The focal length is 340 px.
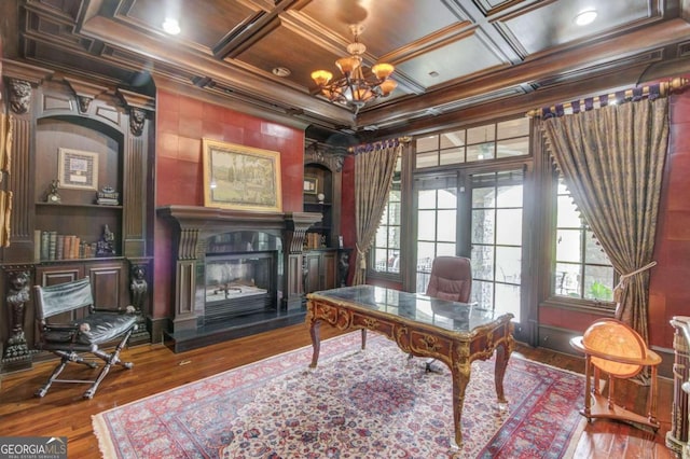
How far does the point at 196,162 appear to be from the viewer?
400 cm

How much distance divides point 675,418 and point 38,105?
5499 millimetres

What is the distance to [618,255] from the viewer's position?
3.24 metres

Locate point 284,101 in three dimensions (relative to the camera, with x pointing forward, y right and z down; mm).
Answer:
(4234, -768, -1610)

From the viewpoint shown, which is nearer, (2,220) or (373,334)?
(2,220)

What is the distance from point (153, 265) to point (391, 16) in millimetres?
3438

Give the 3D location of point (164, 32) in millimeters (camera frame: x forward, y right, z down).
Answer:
(3037, -1632, -1778)

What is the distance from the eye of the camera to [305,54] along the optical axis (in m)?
3.28

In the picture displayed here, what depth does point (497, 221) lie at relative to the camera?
4.22m

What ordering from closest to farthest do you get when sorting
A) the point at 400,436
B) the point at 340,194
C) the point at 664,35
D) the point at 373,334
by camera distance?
the point at 400,436
the point at 664,35
the point at 373,334
the point at 340,194

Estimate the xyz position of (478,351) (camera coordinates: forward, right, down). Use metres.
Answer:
(2.12, 0.84, 0.77)

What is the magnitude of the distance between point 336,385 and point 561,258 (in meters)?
2.83

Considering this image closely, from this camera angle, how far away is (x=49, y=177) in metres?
3.42

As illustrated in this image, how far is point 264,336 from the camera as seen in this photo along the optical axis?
4043 mm

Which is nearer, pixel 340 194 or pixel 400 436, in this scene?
pixel 400 436

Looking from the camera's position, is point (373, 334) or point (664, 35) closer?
point (664, 35)

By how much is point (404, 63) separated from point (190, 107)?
8.16 feet

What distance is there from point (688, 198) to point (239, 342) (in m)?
4.59

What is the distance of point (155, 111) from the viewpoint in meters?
3.69

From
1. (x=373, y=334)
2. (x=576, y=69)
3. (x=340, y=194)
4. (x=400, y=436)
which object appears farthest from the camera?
(x=340, y=194)

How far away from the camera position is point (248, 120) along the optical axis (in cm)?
446

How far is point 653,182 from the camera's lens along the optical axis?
120 inches

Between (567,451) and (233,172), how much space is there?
4090mm
